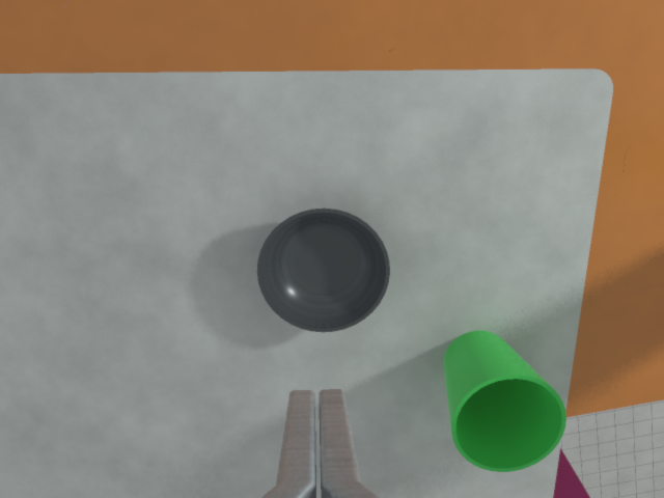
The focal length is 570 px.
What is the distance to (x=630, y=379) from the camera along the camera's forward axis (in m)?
0.482

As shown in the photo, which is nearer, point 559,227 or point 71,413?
point 559,227

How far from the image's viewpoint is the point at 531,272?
1.474 ft

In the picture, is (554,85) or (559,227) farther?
(559,227)

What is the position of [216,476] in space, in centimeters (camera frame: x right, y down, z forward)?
(-10.3, 20.3, 50.9)

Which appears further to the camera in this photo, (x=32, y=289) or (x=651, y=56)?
(x=32, y=289)

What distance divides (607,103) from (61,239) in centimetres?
41.5

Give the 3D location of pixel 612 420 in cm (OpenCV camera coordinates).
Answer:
(61.6, 37.7, 125.3)

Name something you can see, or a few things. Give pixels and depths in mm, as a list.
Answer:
- bowl [323, 270]: 442 mm
- cup [499, 409]: 453 mm

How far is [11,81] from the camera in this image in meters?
0.398

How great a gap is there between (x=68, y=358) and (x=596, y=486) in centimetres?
126.1

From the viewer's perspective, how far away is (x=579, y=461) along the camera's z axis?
128.7cm

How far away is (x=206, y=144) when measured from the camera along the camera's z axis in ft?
1.357

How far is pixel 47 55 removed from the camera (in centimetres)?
39.2

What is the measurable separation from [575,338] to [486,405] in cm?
9.2

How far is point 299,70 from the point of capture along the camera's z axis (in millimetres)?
398

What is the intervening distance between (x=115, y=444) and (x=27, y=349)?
112 millimetres

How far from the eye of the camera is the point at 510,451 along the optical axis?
416 millimetres
